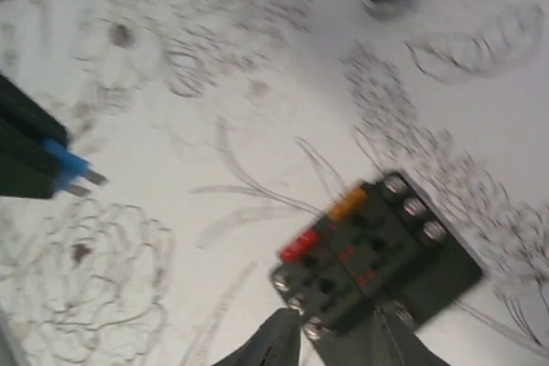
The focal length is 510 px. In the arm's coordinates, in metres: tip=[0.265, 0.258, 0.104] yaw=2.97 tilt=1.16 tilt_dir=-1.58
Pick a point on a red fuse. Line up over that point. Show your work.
Red fuse: pixel (308, 238)
Spot straight below the gripper: (402, 347)
Error right in the picture ≈ -0.035 m
Error up in the picture ≈ 0.049 m
Picture right, in the arm's axes = (cos(yaw), sin(yaw)) = (cos(2.97), sin(2.97)) = (-0.985, 0.171)
Picture up, in the arm's axes = (-sin(yaw), cos(yaw)) = (-0.171, -0.985)
Move = error right · picture right + error up · picture up = -0.035 · (-0.985, 0.171) + 0.049 · (-0.171, -0.985) = (0.026, -0.054) m
Target = tip + move = (0.265, 0.258) + (0.026, -0.054) = (0.291, 0.204) m
Distance to move = √(0.026² + (-0.054)²) = 0.060 m
Lined up to begin with (within 0.02 m)? 0.060 ≥ 0.02, so no
